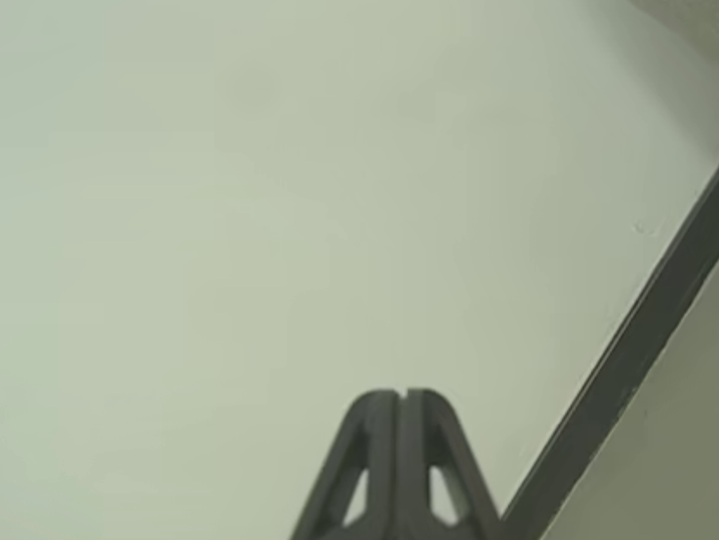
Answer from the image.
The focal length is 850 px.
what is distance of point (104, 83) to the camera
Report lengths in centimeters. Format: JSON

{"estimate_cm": 54.1}

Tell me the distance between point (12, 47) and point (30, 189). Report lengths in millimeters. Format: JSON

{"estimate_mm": 85}

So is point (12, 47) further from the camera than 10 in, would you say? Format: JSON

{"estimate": true}

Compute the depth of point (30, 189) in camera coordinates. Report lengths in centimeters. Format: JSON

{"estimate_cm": 56.0}

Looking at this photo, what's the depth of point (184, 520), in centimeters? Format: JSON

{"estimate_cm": 68.7}

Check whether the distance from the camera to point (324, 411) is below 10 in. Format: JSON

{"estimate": false}

